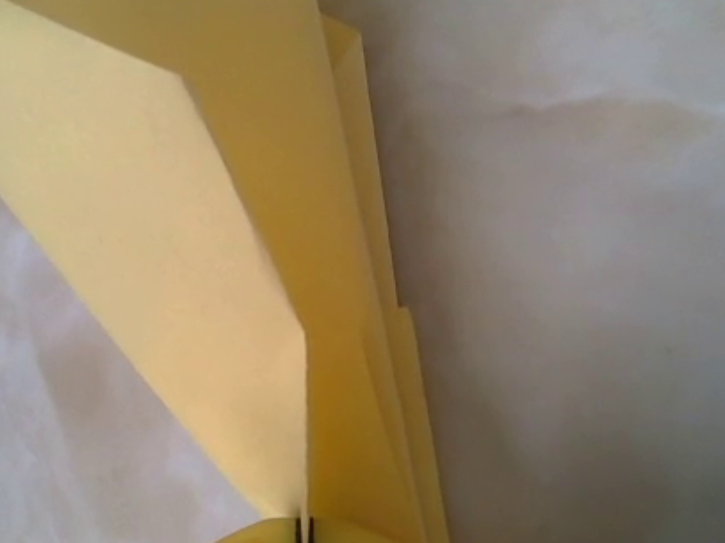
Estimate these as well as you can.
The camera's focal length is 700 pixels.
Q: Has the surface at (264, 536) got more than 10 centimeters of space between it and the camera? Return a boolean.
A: false
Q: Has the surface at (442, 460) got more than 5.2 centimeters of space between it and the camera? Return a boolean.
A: true
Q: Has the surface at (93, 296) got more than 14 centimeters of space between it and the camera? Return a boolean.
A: false
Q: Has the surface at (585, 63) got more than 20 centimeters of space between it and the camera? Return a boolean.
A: false
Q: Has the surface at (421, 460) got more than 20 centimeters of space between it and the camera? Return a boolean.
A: false
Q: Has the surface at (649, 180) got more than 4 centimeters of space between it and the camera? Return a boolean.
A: true
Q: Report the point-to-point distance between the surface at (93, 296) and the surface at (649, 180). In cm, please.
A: 6.9 centimeters
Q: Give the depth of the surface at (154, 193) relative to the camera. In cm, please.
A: 7.4 centimeters
